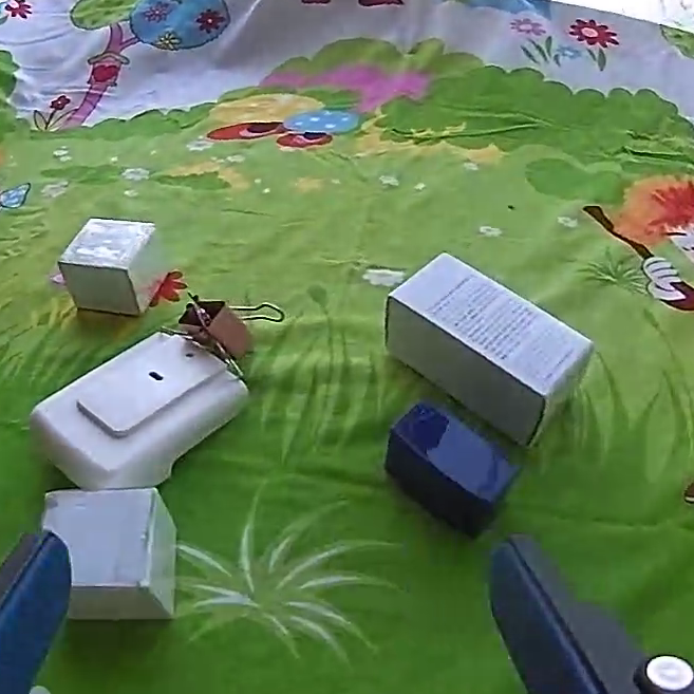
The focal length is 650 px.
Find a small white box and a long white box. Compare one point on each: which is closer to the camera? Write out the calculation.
Small white box: at (109, 263), depth: about 32.3 cm
Long white box: at (488, 342), depth: about 25.6 cm
Comparison: 25.6 < 32.3
Answer: long white box
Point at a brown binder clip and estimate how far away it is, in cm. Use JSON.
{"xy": [219, 327], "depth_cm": 29.7}
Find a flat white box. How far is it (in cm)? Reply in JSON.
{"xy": [139, 413], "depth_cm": 26.7}
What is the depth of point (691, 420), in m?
0.26
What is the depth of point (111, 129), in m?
0.51
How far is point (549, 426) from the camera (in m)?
0.27
